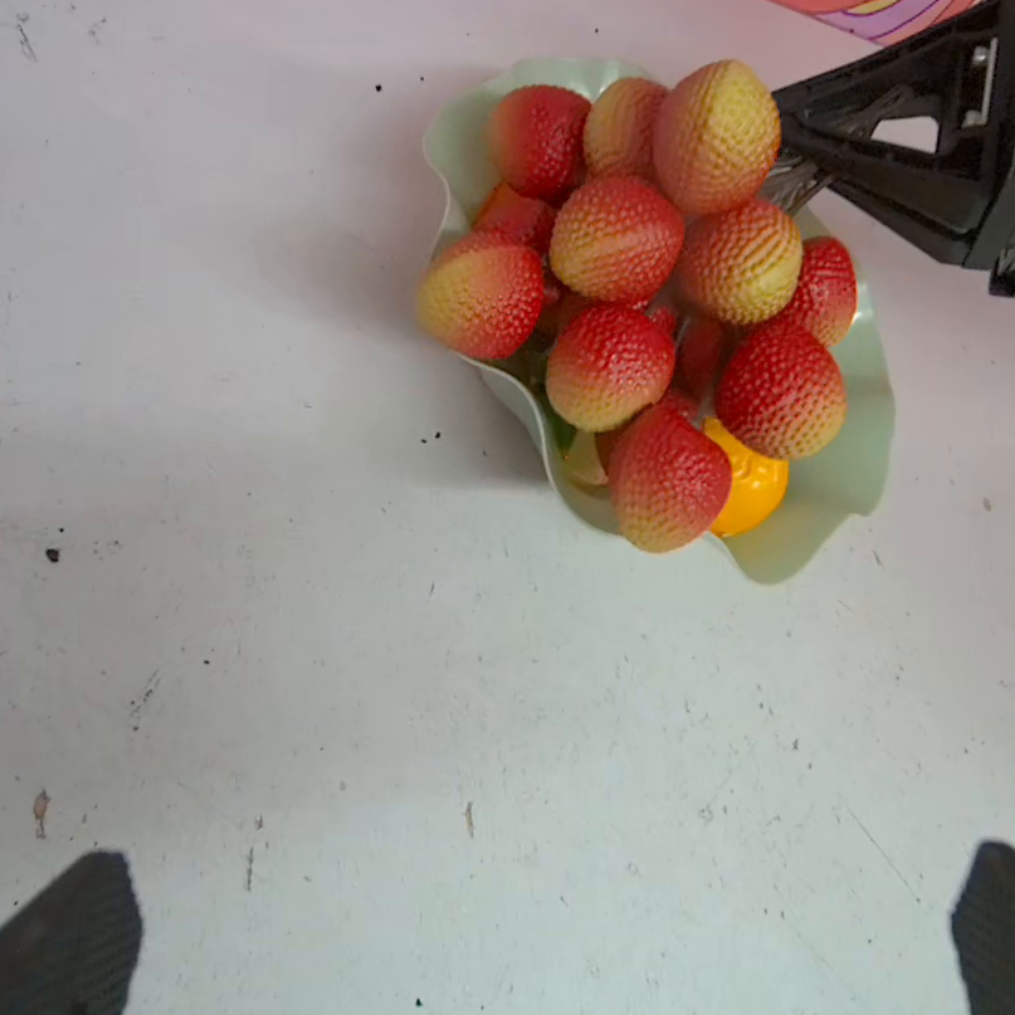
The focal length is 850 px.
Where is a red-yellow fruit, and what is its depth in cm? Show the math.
Position in the image: (616, 224)
Endpoints: (556, 224), (678, 254)
Size in pixels = sqrt((678 - 556)^2 + (254 - 224)^2) = 126 px
Actual size ≈ 4.0 cm
Depth = focal length * actual size / size in pixels = 850 * 4.0 / 126 = 27.0 cm
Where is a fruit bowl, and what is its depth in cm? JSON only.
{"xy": [834, 486], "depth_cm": 35.9}
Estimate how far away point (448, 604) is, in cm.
30.3
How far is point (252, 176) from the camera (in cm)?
34.3
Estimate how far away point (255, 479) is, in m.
0.289
